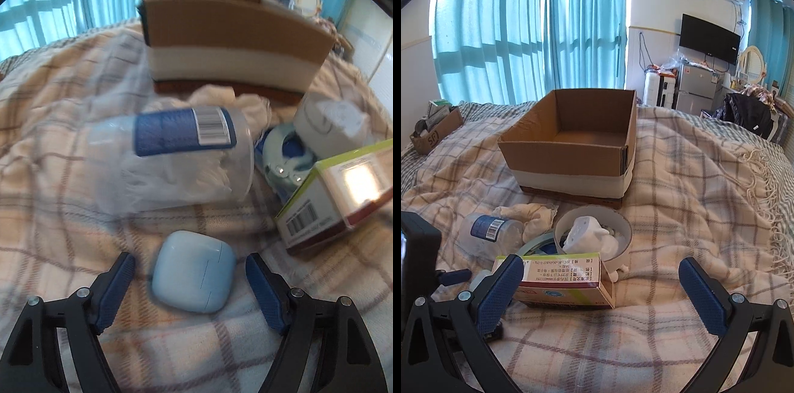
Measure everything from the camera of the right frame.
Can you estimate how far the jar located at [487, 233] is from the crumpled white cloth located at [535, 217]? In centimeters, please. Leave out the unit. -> 6.8
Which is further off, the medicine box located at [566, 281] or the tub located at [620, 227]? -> tub
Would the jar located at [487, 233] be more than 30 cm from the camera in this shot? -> No
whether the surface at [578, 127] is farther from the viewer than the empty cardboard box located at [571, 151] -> Yes
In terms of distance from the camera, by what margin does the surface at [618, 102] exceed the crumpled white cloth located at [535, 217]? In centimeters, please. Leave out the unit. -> 11.7
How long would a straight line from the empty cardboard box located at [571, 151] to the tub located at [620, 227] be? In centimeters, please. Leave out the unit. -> 10.2
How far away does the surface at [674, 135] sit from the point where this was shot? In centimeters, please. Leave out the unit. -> 35.6
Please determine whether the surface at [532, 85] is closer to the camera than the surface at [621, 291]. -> No
